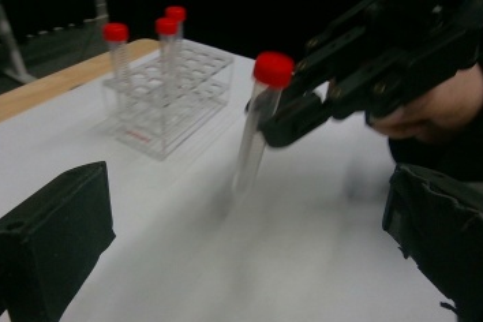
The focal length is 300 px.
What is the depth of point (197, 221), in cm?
27.8
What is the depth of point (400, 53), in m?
0.164
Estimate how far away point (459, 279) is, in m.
0.068
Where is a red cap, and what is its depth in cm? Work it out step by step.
Position in the image: (274, 64)
Opposite edges: (254, 65), (290, 72)
Size in pixels = √((290 − 254)² + (72 − 65)²) = 37 px
Actual size ≈ 2.0 cm
Distance from the camera = focal length × actual size ÷ size in pixels = 300 × 2.0 ÷ 37 = 16.2 cm
